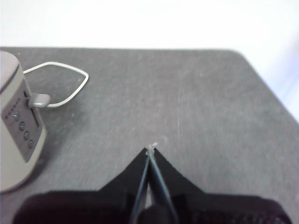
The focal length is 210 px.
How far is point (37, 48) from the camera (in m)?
0.69

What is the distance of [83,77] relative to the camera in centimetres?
59.0

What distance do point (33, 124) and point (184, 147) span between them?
0.919 feet

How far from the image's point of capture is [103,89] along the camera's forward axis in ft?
1.84

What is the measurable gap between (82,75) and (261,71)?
68.7 cm

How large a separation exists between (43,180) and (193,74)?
483 millimetres

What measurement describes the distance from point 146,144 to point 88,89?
0.24 metres

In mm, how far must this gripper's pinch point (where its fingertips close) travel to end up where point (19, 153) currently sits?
265

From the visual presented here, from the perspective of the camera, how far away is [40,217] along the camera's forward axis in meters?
0.05

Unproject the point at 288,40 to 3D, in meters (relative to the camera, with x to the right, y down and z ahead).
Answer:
(0.489, -0.257, 0.762)

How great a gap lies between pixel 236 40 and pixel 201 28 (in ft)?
0.46

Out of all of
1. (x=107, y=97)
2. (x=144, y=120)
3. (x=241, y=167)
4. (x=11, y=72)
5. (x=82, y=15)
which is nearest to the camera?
(x=11, y=72)

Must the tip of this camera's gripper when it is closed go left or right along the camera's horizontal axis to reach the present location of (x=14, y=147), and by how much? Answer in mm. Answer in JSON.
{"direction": "left", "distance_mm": 195}

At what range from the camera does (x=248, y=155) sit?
43.3 cm

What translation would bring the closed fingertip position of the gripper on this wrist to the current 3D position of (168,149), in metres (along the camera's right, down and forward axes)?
(0.031, 0.053, 0.294)

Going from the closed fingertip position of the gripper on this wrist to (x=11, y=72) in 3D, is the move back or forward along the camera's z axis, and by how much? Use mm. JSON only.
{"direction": "forward", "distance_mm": 157}

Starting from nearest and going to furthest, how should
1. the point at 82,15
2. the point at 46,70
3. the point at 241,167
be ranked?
the point at 241,167 → the point at 46,70 → the point at 82,15

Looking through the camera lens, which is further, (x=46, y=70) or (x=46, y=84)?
(x=46, y=70)

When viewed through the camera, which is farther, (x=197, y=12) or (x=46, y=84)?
(x=197, y=12)

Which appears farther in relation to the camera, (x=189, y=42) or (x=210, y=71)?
(x=189, y=42)

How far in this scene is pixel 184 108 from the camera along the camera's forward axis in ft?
1.73

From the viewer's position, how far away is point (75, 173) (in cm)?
37.5

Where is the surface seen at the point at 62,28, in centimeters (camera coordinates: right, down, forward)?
(-28.6, -26.3, 67.1)

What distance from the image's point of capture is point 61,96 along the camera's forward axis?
1.732ft

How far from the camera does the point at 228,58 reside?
73.8cm

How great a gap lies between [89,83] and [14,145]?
0.996ft

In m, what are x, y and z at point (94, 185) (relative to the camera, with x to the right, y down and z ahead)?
(-0.100, 0.127, 0.360)
